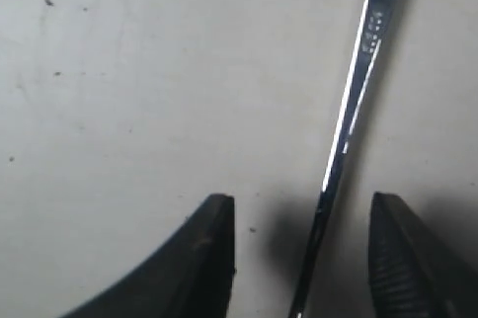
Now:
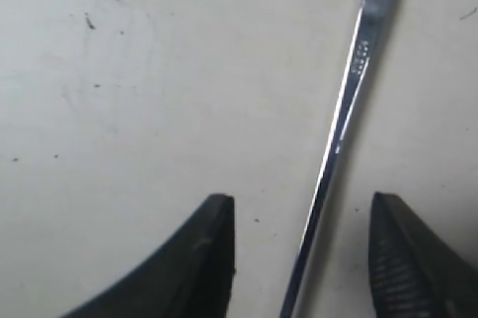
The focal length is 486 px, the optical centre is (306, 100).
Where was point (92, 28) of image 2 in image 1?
[50, 4]
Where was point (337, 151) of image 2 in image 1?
[345, 149]
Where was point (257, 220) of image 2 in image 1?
[252, 230]
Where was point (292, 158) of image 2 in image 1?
[293, 155]
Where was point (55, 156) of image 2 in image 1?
[12, 158]
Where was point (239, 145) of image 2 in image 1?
[229, 141]
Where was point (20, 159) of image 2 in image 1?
out of view
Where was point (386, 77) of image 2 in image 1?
[403, 56]
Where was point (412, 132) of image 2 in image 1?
[435, 121]
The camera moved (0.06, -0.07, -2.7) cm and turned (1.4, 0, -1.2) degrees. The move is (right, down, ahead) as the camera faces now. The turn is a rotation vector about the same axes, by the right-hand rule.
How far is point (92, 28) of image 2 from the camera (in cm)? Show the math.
In image 1: (50, 4)
Lens distortion: small
With the camera's turn undone = (50, 4) rotated by (-1.4, 0, 1.2) degrees = (53, 11)
Parallax in x = 53 - 92 = -39 px
Pixels from centre = 53 - 306 = -253 px
Depth = (focal length × move right - pixels from centre × move ahead) / parallax = (486 × 0.06 - (-253) × (-2.7)) / (-39) = (29.16 - 683.1) / (-39) = -653.94 / (-39) = 16.8 cm
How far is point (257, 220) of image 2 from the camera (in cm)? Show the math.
In image 1: (252, 230)
Lens distortion: small
With the camera's turn undone = (252, 230) rotated by (-1.4, 0, 1.2) degrees = (249, 242)
Parallax in y = 242 - 220 = 22 px
Pixels from centre = 242 - 100 = 142 px
Depth = (focal length × move down - pixels from centre × move ahead) / parallax = (486 × (-0.07) - 142 × (-2.7)) / 22 = (-34.02 - (-383.4)) / 22 = 349.38 / 22 = 15.9 cm
